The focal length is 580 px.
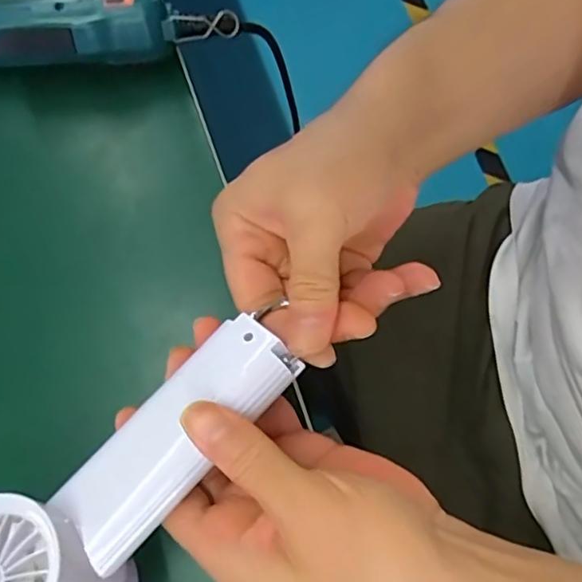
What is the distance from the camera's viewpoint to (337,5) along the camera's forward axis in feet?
6.280

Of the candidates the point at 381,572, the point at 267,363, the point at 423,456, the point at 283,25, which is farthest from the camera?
the point at 283,25

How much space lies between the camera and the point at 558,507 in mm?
385

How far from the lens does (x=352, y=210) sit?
0.837ft

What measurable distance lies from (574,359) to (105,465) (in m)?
0.270

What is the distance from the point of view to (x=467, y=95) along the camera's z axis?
31.8 cm

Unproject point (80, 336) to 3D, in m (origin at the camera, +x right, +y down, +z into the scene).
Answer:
(-0.126, 0.029, 0.354)

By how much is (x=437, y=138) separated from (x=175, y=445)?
0.202m

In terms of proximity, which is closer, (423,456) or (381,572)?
(381,572)

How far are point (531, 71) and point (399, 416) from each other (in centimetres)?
25.2

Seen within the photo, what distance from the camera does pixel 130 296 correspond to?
35.9 cm

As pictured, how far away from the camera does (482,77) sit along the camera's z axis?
326mm

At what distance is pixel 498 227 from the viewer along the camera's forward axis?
18.32 inches

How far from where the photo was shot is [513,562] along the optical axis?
24.5 centimetres

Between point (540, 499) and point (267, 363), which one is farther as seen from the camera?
point (540, 499)

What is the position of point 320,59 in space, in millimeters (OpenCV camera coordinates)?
(95, -718, 1955)

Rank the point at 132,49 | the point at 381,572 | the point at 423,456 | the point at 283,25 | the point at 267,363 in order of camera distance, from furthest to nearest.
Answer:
the point at 283,25 > the point at 423,456 > the point at 132,49 > the point at 267,363 > the point at 381,572

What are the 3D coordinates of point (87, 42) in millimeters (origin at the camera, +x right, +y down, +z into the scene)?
(-111, -132, 341)

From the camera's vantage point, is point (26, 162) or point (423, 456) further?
point (423, 456)

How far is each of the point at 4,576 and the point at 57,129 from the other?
0.266 m

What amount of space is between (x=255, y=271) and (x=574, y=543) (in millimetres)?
296

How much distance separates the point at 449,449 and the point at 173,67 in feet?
1.049

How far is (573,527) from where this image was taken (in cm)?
38.0
